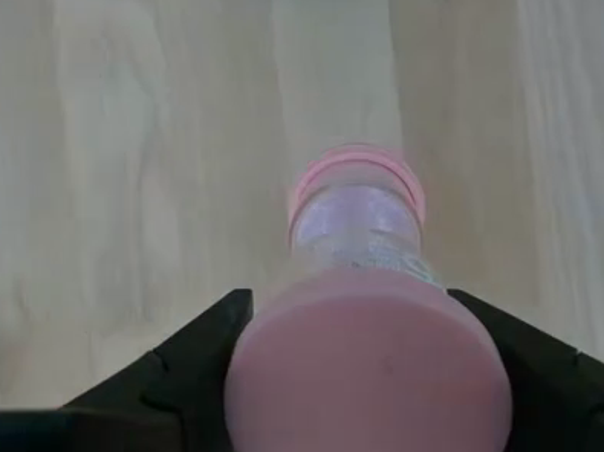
What's the distance to the spot at x=266, y=443 from the camera position? Tell me briefly.
Answer:
2.9 inches.
Find the depth of the spot at x=320, y=31. Answer in a sentence.
Answer:
The depth is 7.6 inches.
What's the camera's distance to the spot at x=132, y=371? Tell me briefly.
Answer:
2.7 inches.
